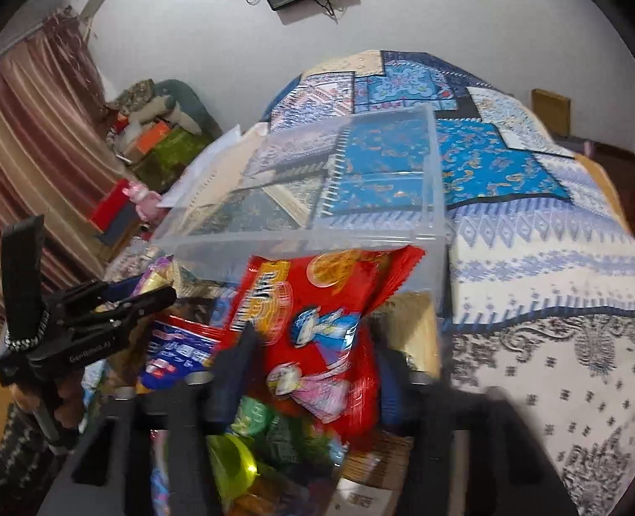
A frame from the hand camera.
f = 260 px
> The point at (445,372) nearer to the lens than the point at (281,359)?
no
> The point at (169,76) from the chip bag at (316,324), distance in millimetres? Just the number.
1937
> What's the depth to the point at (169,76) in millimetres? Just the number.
1203
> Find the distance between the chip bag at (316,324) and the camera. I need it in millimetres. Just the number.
106
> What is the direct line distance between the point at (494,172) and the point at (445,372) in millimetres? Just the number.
198
